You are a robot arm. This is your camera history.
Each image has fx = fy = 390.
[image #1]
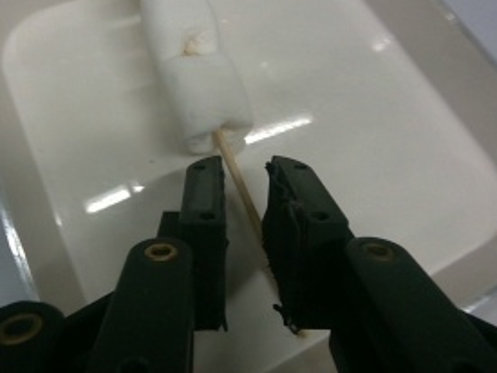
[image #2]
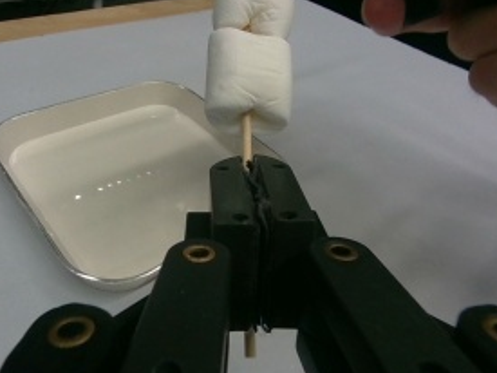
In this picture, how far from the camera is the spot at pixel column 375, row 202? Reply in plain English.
Seen from the camera, the spot at pixel column 375, row 202 lies at a depth of 28.2 centimeters.
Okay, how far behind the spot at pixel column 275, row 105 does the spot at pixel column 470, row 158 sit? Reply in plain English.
Along the optical axis, the spot at pixel column 470, row 158 is offset behind the spot at pixel column 275, row 105 by 23.6 centimeters.
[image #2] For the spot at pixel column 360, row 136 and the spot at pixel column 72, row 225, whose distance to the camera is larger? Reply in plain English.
Of the pair the spot at pixel column 360, row 136 and the spot at pixel column 72, row 225, the one farther out is the spot at pixel column 360, row 136.
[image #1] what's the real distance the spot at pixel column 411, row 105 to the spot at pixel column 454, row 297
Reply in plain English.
distance from the spot at pixel column 411, row 105 to the spot at pixel column 454, row 297 is roughly 6.5 centimeters
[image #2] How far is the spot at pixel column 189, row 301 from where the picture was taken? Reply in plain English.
The distance from the camera to the spot at pixel column 189, row 301 is 6.0 centimeters.
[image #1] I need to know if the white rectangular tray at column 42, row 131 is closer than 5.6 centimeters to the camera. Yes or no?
no
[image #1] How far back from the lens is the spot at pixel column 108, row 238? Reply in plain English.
In camera coordinates, the spot at pixel column 108, row 238 has a depth of 10.7 centimeters.
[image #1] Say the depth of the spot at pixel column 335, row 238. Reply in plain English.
The range from the camera to the spot at pixel column 335, row 238 is 7.3 centimeters.
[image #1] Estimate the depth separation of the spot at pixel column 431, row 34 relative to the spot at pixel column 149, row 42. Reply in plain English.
Seen from the camera, the spot at pixel column 431, row 34 lies further off than the spot at pixel column 149, row 42 by about 2.5 centimeters.
